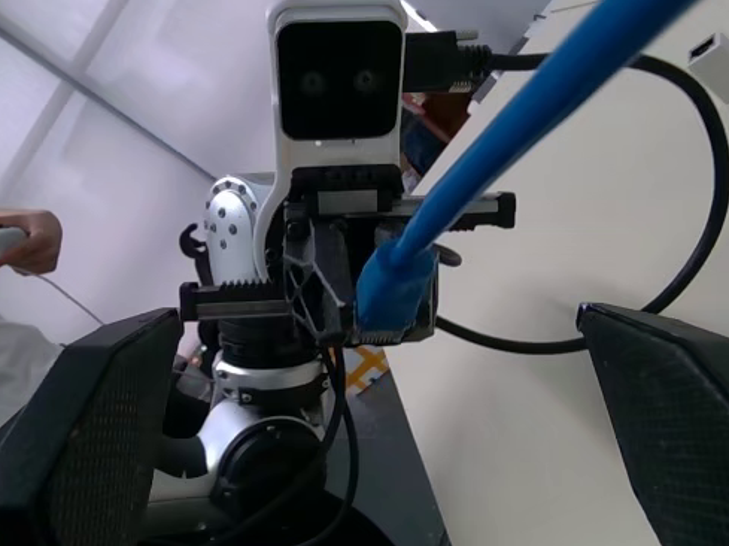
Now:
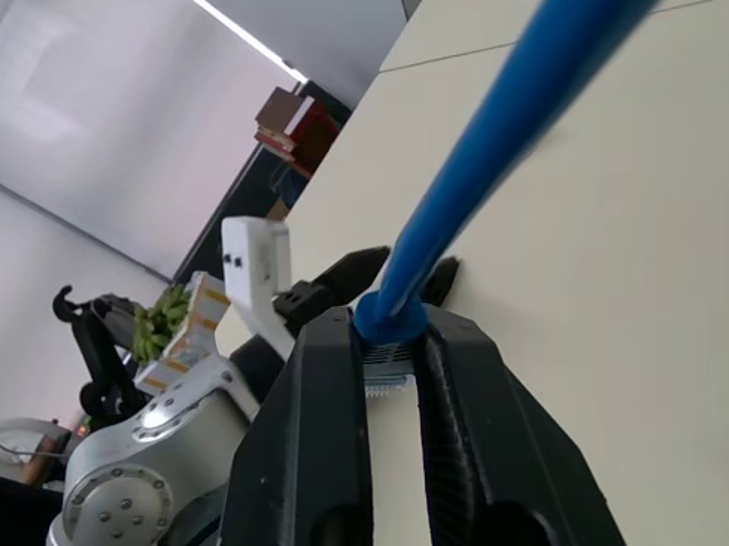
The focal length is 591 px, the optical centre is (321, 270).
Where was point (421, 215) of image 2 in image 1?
on the gripper
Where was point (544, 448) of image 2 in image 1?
on the gripper
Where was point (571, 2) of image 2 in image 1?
on the gripper
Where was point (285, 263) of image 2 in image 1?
hidden
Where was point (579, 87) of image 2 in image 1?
on the gripper
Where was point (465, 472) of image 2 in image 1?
on the gripper
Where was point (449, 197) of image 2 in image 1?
on the gripper
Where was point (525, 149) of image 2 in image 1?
on the gripper
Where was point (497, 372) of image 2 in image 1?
on the gripper
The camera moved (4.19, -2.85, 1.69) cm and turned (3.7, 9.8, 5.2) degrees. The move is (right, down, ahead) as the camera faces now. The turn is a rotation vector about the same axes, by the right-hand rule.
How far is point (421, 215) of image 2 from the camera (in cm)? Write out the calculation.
Match in image 1: it moves with the camera, so can't triangulate
Estimated depth ≈ 6.4 cm
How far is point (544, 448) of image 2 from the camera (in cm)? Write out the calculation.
Match in image 1: it moves with the camera, so can't triangulate
Estimated depth ≈ 6.5 cm
